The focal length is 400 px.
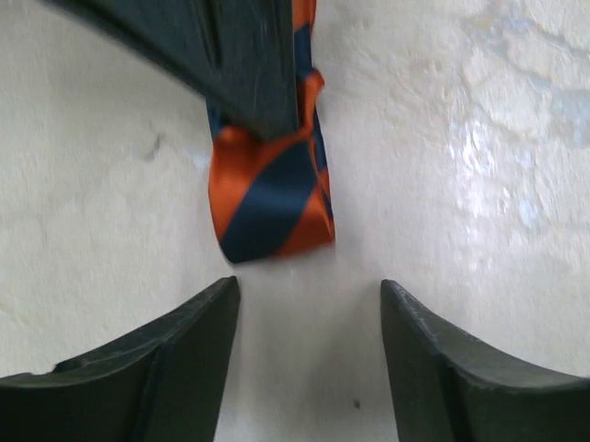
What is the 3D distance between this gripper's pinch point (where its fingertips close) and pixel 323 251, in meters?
0.016

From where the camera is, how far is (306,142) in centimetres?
13.7

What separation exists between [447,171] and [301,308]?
0.258 ft

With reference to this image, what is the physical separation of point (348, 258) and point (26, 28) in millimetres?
161

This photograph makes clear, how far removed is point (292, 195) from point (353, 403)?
0.084 meters

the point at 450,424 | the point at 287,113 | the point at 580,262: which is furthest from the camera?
the point at 580,262

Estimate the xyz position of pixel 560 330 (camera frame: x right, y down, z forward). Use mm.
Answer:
(103, 43, 146)

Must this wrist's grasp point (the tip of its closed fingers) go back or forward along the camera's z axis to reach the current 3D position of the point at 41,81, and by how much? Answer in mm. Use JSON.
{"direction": "forward", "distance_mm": 20}

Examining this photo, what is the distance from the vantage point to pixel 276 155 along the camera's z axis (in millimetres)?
132

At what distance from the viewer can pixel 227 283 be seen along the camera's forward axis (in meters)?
0.140

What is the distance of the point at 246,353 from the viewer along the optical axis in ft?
0.504

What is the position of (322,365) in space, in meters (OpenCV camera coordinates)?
(0.011, 0.055, 0.151)

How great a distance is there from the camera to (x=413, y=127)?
0.512 ft

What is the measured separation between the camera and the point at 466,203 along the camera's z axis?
0.499 feet

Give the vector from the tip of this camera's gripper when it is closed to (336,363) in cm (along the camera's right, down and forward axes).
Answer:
(1.1, 2.9, 0.3)

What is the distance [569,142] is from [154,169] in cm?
16.7

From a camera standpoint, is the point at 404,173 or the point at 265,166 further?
the point at 404,173

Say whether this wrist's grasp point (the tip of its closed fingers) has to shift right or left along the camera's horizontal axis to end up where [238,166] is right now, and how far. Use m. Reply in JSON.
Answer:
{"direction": "left", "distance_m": 0.023}

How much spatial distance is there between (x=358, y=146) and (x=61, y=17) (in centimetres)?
13.2

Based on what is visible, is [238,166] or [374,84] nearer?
[238,166]

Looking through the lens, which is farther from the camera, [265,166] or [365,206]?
[365,206]

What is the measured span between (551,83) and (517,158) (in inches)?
1.38

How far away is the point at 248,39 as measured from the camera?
111 millimetres

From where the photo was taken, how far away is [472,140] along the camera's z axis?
0.505 feet

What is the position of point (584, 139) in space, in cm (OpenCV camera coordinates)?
(11.7, -3.3, 15.1)

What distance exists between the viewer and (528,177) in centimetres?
15.1

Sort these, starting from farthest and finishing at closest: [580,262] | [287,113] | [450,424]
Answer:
[580,262]
[287,113]
[450,424]
